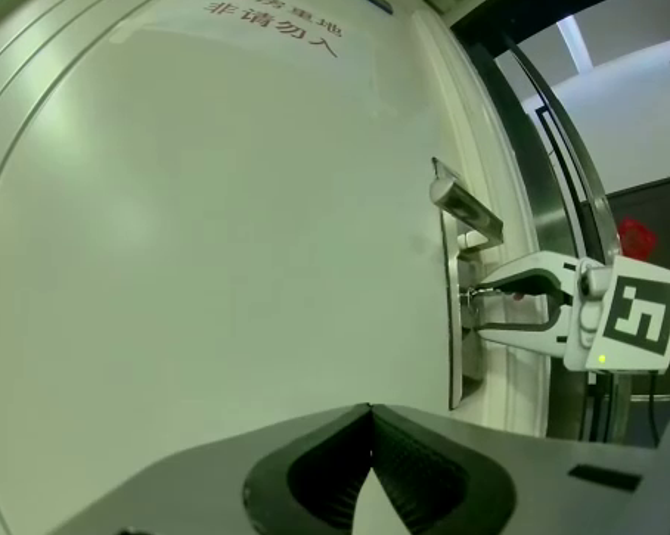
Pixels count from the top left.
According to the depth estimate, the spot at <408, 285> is 21 centimetres from the camera.
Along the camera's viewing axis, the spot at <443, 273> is 24 centimetres out.
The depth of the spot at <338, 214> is 19 centimetres.
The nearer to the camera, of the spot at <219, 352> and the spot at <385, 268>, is the spot at <219, 352>.
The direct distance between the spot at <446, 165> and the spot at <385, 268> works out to 23 centimetres.
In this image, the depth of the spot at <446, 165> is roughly 31 centimetres.
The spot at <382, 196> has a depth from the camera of 22 centimetres.
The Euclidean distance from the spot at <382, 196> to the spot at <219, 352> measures 20 centimetres.
